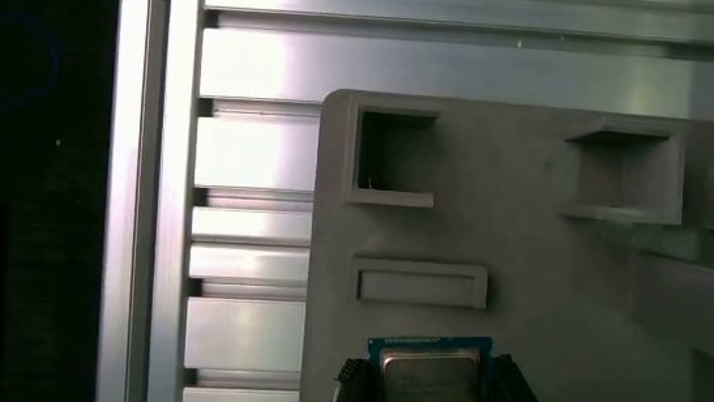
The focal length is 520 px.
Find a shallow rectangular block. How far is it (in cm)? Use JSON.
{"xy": [420, 285], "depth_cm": 21.5}
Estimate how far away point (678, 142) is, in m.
0.192
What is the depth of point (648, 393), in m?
0.230
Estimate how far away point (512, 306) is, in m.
0.227
